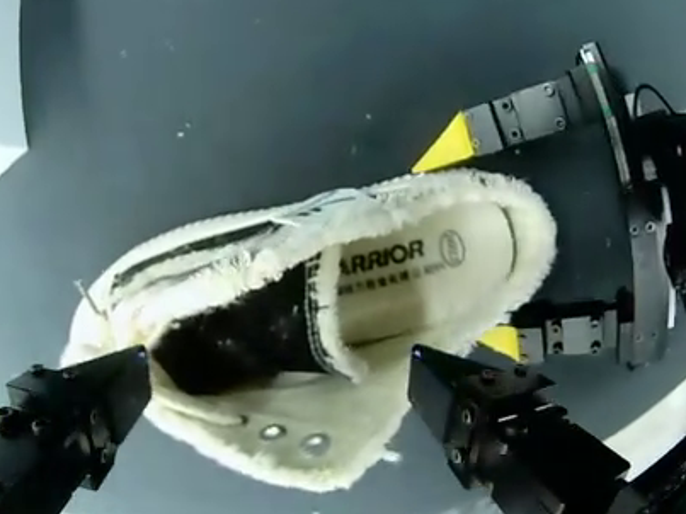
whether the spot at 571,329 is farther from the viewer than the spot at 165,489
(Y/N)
N
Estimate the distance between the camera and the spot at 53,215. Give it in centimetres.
It's 19.9 centimetres away.
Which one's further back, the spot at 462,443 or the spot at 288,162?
Farther: the spot at 288,162
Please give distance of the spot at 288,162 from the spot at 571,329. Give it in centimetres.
~16.5 centimetres
